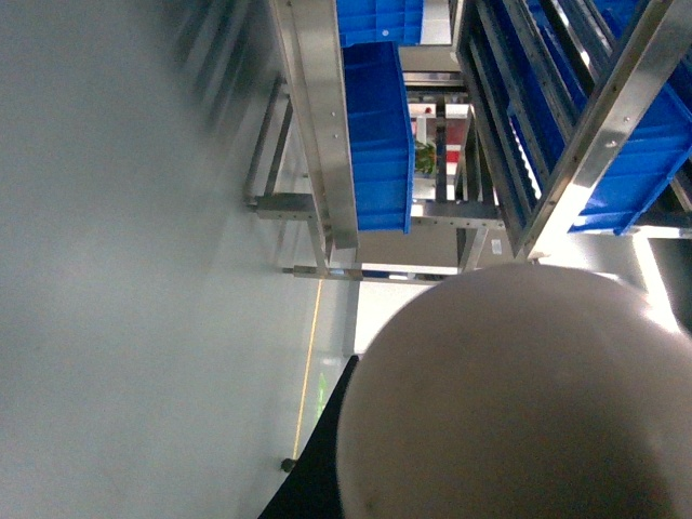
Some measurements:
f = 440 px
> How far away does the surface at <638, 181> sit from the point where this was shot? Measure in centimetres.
95.6 centimetres
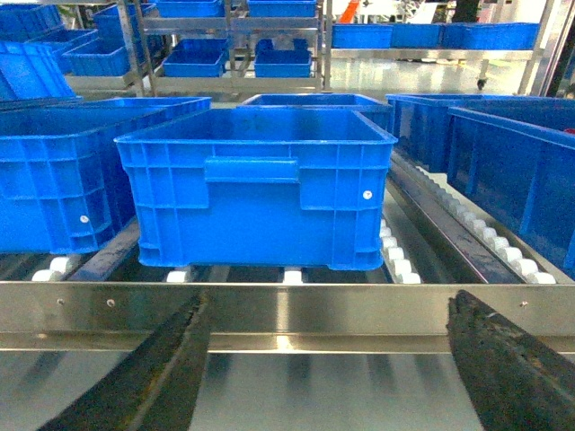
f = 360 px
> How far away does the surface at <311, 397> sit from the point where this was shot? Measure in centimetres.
67.7 centimetres
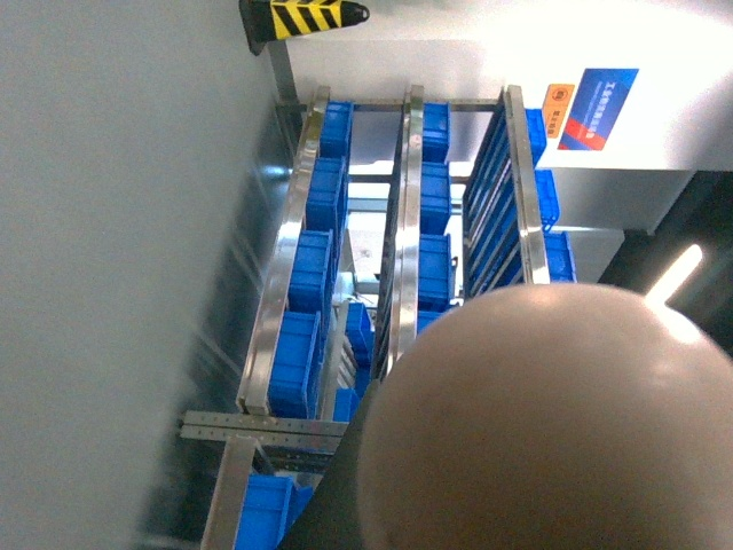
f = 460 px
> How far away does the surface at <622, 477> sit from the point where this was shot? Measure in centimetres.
6.5 centimetres
